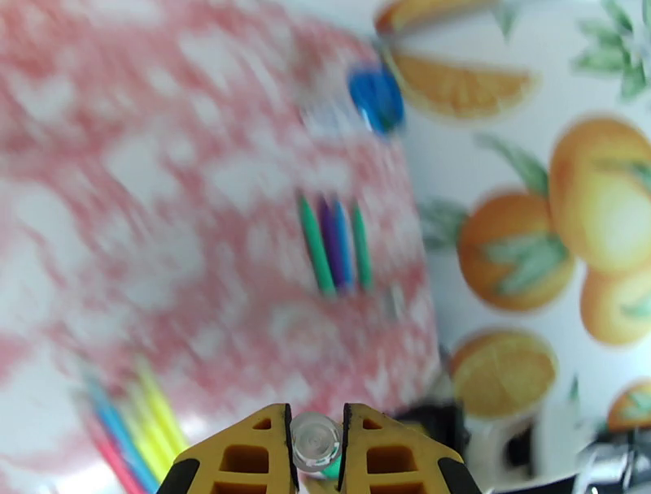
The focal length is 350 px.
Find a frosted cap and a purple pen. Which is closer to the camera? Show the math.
Frosted cap: at (317, 433), depth ≈ 7.9 cm
Purple pen: at (326, 218), depth ≈ 41.8 cm
Compare the depths: 7.9 < 41.8
Closer to the camera: frosted cap
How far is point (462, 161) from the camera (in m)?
0.64
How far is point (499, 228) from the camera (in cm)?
62.2
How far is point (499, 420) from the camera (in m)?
0.69
